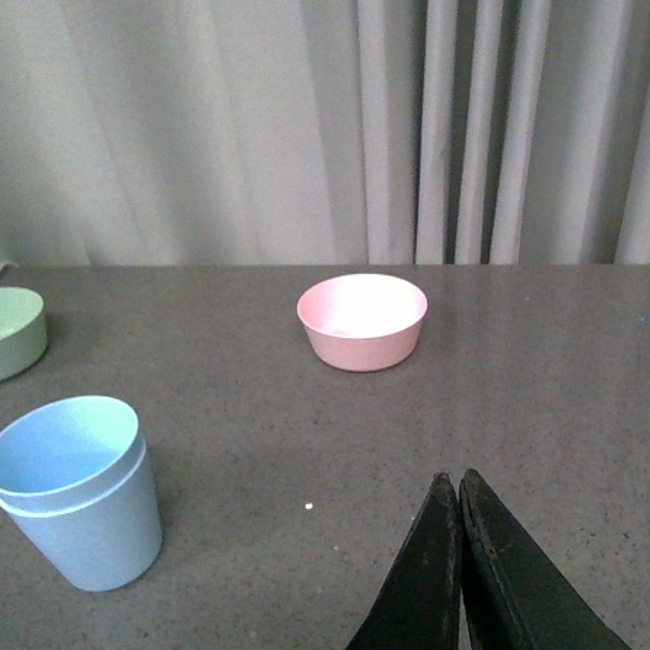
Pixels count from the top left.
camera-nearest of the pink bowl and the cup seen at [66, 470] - The cup
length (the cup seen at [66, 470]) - 114 millimetres
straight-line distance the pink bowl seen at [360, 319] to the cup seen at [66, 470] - 313 millimetres
